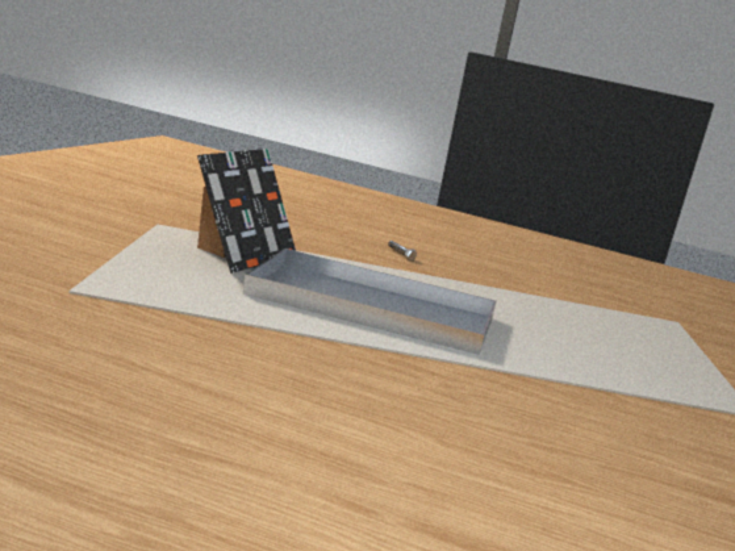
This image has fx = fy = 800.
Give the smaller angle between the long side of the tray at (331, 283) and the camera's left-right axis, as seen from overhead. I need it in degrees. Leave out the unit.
15
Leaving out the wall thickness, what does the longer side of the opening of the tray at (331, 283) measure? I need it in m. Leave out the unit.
0.210
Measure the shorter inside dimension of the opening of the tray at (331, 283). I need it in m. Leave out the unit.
0.096
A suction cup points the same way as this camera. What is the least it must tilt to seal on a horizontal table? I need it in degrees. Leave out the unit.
72
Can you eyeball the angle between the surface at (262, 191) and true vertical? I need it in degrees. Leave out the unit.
28
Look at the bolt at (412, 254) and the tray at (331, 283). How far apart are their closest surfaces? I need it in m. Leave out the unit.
0.126
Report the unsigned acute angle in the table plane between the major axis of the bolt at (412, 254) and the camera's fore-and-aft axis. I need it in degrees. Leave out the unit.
37
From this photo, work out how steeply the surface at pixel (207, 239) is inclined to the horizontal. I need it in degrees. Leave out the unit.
90
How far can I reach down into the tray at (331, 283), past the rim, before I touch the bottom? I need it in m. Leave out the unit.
0.016
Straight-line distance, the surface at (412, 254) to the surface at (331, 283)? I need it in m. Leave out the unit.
0.159
